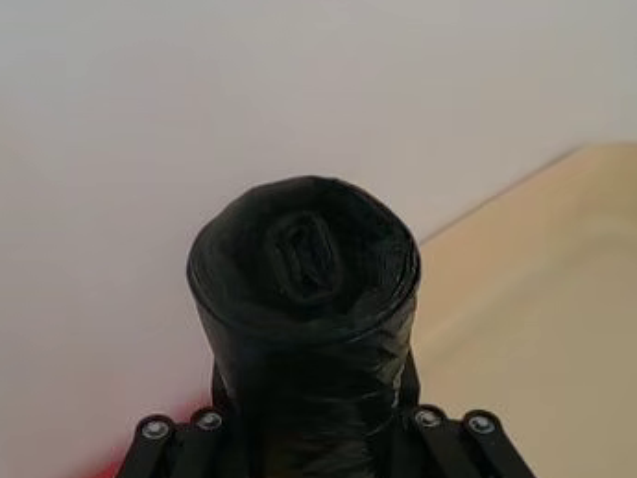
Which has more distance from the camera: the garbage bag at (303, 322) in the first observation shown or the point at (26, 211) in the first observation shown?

the point at (26, 211) in the first observation shown

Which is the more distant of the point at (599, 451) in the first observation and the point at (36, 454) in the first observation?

the point at (599, 451) in the first observation

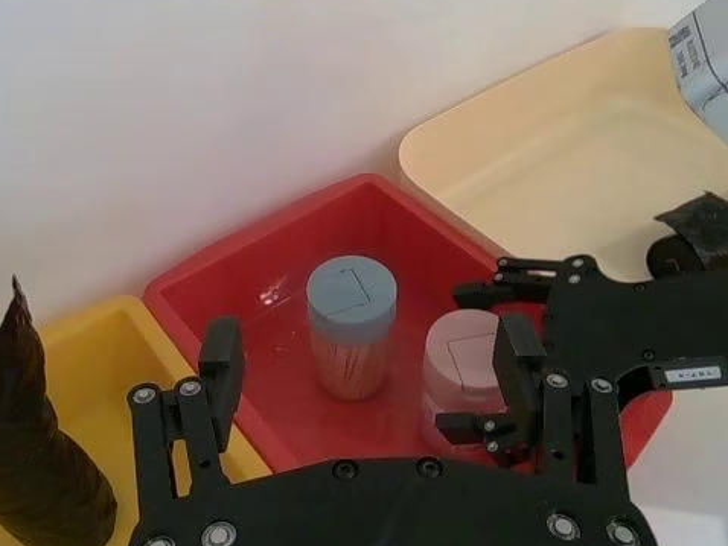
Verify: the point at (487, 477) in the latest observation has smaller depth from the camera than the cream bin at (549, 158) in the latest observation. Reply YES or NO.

YES

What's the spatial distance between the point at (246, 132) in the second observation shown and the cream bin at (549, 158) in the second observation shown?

~32.1 centimeters

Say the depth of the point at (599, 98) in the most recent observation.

~61.0 centimeters

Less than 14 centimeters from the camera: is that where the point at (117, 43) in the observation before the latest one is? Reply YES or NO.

NO

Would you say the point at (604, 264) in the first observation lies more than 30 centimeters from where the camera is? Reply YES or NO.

YES

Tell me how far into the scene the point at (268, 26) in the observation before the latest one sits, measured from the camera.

~35.1 centimeters

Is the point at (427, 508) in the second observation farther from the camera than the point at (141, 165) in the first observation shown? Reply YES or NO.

NO

